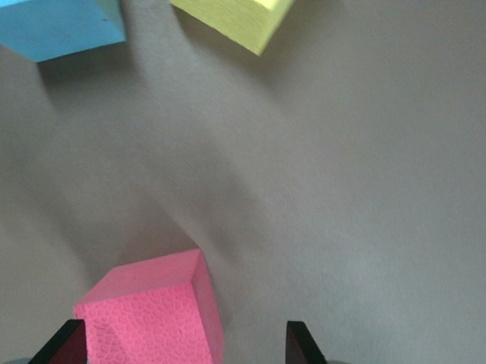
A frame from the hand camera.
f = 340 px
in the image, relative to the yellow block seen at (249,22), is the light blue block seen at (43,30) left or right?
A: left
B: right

A

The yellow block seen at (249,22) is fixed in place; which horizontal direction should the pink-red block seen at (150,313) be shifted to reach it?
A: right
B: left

A

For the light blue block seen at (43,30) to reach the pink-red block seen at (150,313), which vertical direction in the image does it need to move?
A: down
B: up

A

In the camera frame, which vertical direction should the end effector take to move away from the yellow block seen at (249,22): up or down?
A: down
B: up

A

